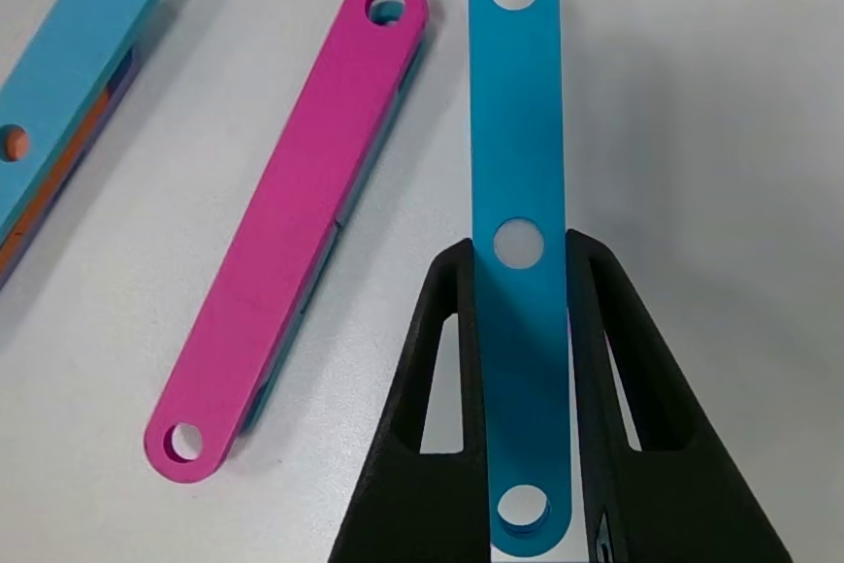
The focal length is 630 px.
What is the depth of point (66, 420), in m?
0.16
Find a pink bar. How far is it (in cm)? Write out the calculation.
Pixel: (226, 361)
Edges: (247, 208), (325, 244)
Span in the image = √((325 − 247)² + (244 − 208)²) = 86 px
True span ≈ 2.0 cm
Depth = focal length × true span ÷ span in the image = 630 × 2.0 ÷ 86 = 14.7 cm
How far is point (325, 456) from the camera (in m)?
0.16
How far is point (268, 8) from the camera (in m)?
0.16
